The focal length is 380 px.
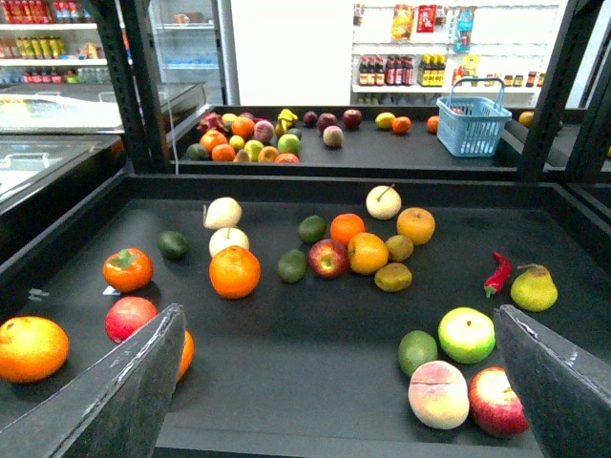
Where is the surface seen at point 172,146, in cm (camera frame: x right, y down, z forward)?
(-43.6, -28.6, 123.9)

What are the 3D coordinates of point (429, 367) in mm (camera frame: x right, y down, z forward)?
(168, 182, 513)

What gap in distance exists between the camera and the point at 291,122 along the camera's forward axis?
168.7 cm

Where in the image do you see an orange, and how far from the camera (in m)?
(367,253), 0.756 m

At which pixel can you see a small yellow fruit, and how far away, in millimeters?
(384, 120), 1669 millimeters

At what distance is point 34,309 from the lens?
2.289 feet

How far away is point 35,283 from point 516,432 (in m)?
0.84

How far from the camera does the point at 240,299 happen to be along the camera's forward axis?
72.2 centimetres

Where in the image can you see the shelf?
[285, 185]

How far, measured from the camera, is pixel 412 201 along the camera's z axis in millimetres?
1045

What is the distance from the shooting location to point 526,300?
672 mm

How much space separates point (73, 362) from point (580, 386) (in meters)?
0.69

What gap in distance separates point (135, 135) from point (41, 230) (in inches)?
13.67

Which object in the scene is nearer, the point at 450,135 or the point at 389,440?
the point at 389,440

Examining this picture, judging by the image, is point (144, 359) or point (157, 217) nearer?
point (144, 359)

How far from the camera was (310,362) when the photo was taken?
1.960 feet

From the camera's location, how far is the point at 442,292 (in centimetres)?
73.6

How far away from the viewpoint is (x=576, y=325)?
0.66 meters

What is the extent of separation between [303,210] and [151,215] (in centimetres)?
40.1

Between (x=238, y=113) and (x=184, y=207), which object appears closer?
(x=184, y=207)
